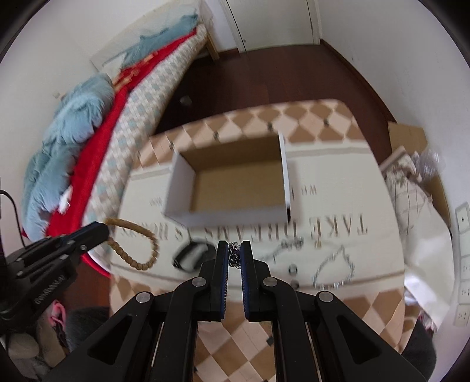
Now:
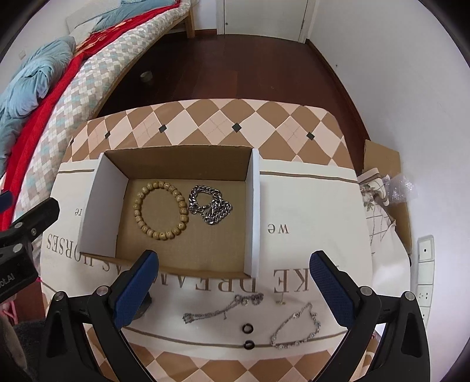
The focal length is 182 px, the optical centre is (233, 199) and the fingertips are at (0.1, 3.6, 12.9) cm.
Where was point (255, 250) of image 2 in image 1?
[287, 196]
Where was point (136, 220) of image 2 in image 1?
[204, 197]
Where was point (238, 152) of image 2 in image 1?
[269, 137]
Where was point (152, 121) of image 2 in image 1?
[206, 130]
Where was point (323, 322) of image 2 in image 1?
[356, 264]
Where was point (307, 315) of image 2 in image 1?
[341, 257]
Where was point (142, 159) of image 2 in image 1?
[206, 153]
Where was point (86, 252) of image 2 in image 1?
[171, 218]
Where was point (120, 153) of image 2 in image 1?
[190, 151]
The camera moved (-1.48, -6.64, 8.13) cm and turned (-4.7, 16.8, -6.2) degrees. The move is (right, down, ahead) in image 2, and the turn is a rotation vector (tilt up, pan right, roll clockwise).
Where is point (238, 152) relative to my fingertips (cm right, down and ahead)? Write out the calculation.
Match in image 1: (269, 137)
Lens distortion: too large to triangulate
Depth by eye ≈ 17.8 cm
Right of the camera = (x - centre x) × depth / focal length = (238 - 233) × 17.8 / 182 = 0.5 cm
Down from the camera = (y - centre y) × depth / focal length = (152 - 199) × 17.8 / 182 = -4.6 cm
From the fingertips = (right, down, depth) - fingertips = (0.5, -4.6, 17.8) - (0.1, 3.6, 12.9) = (0.4, -8.2, 4.9) cm
Between the fingers? no
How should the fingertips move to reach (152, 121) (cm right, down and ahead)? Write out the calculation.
Match in image 1: (206, 130)
Lens distortion: too large to triangulate
Depth by eye ≈ 27.0 cm
Right of the camera ≈ -13.9 cm
Down from the camera ≈ -13.5 cm
From the fingertips = (right, down, depth) - fingertips = (-13.9, -13.5, 27.0) - (0.1, 3.6, 12.9) = (-14.0, -17.1, 14.1) cm
Between the fingers? no
